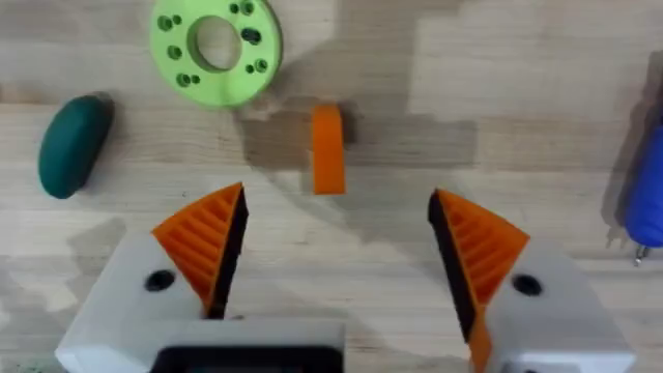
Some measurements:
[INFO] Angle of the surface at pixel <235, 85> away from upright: 88 degrees
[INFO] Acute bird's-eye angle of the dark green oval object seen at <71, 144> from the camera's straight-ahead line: 33 degrees
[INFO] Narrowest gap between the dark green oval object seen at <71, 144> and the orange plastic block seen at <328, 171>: 155 millimeters
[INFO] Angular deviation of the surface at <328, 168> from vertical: 48 degrees
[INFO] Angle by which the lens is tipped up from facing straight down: 22 degrees
